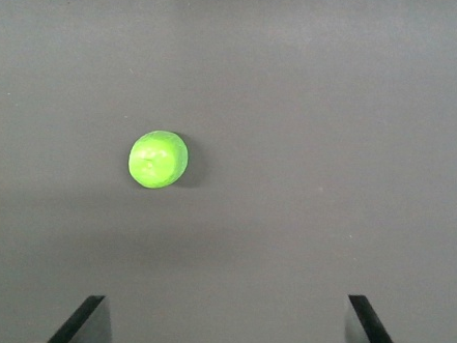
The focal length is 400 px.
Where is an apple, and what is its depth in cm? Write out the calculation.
Location: (160, 160)
Edges: (129, 159), (188, 159)
Size in pixels = 188 − 129 = 59 px
Physical size ≈ 7.8 cm
Distance from the camera = focal length × physical size / size in pixels = 400 × 7.8 / 59 = 52.9 cm
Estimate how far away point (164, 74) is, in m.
0.541
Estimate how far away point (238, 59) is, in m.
0.536
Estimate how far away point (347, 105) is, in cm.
54.8
